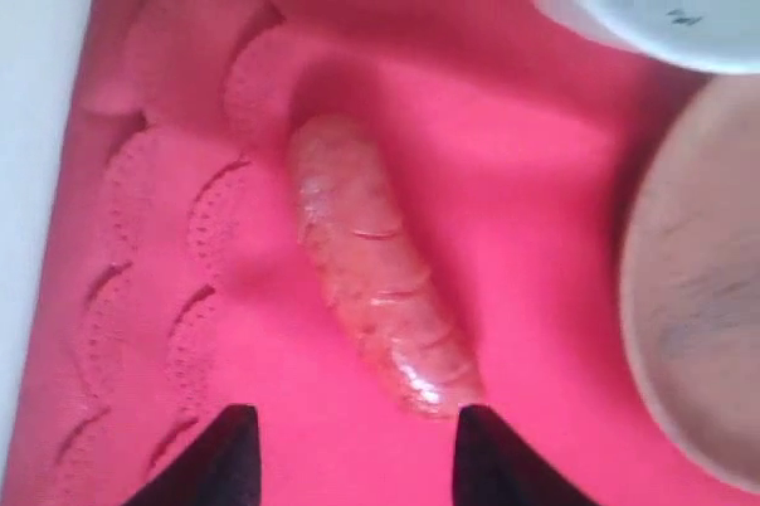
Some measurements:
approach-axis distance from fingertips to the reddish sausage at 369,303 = 4.8 cm
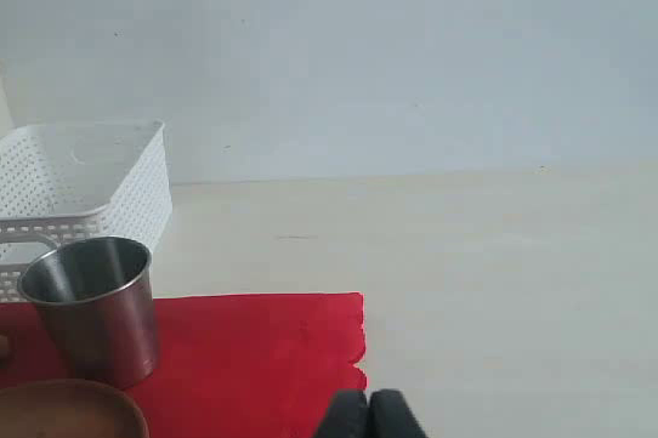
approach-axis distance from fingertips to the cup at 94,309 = 22.1 cm
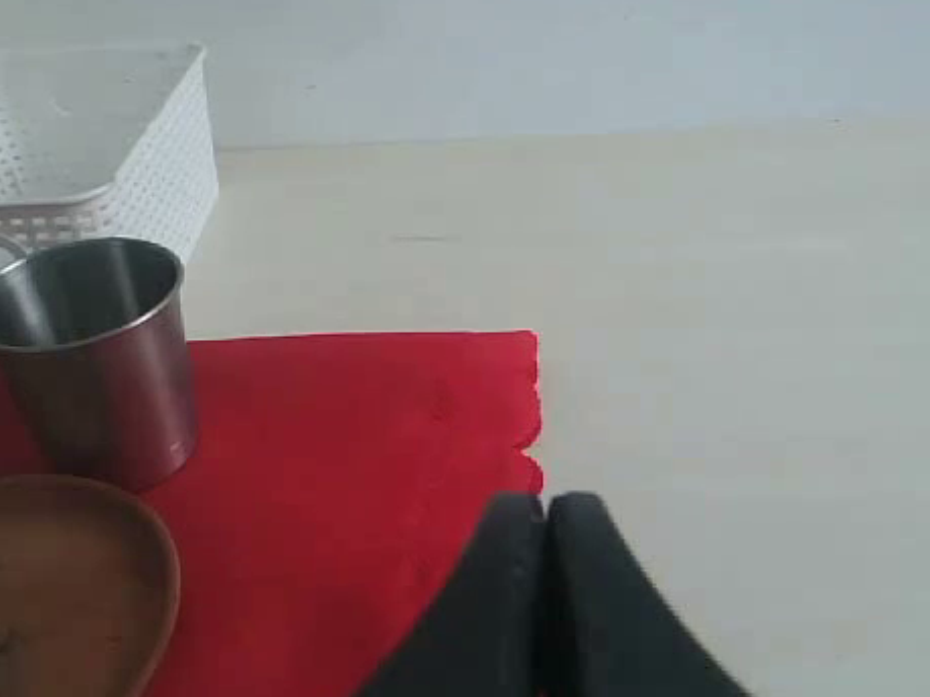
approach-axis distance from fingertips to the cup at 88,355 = 22.1 cm
